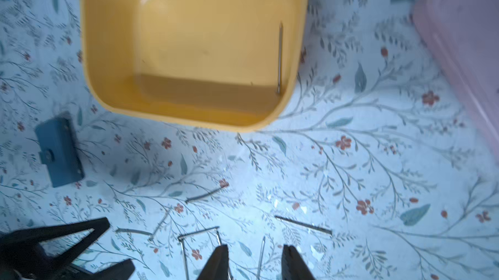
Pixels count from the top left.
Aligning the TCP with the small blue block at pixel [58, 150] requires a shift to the left.
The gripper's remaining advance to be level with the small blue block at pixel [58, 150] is 8.4 inches.
